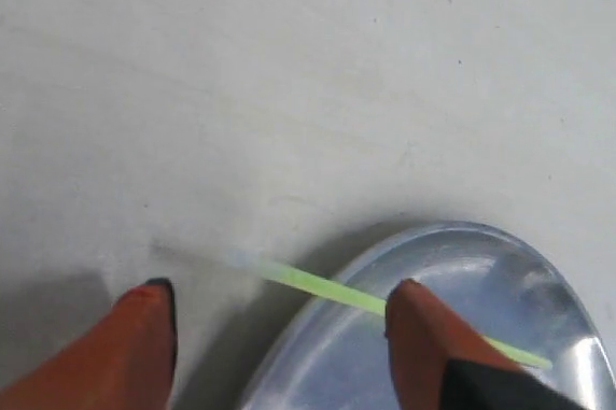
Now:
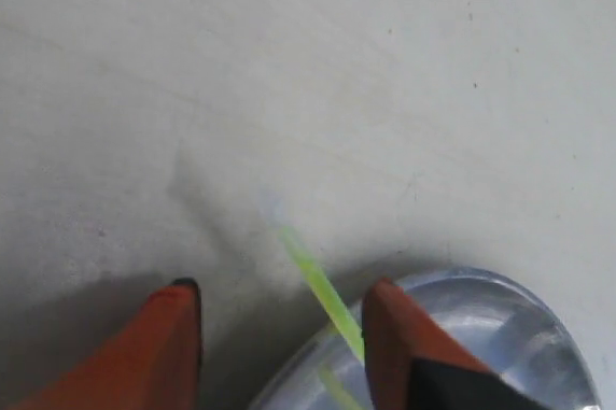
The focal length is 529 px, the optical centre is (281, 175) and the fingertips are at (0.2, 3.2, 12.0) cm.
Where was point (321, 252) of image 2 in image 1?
[327, 216]
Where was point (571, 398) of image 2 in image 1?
[571, 336]
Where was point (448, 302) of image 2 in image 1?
[443, 252]
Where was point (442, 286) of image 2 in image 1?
[437, 238]
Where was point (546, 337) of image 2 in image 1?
[536, 276]
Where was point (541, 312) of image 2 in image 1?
[532, 257]
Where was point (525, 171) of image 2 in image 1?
[516, 137]
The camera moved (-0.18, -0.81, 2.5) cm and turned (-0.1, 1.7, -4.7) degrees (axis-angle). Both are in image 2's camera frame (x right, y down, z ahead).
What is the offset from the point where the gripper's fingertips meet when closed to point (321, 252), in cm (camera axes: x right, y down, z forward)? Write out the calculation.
Match in image 1: (327, 216)
Lens distortion: small
Corrected for the turn = (327, 216) rotated by (0.1, -1.7, 4.7) degrees = (308, 218)
Shift in y = 218 − 252 = -34 px
Pixels from centre = 218 − 175 = 43 px
Depth = (focal length × move down − pixels from centre × move ahead) ÷ shift = (529 × (-0.81) − 43 × 2.5) ÷ (-34) = (-428.49 − 107.5) ÷ (-34) = -535.99 ÷ (-34) = 15.8 cm
Right of the camera = (x − centre x) × depth ÷ focal length = (321 − 281) × 15.8 ÷ 529 = 1.2 cm
Down from the camera = (y − centre y) × depth ÷ focal length = (252 − 175) × 15.8 ÷ 529 = 2.3 cm
From the fingertips = (right, down, depth) − fingertips = (1.2, 2.3, 15.8) − (0.2, 3.2, 12.0) = (1.0, -0.9, 3.8) cm
Is that point where the fingertips would close? no
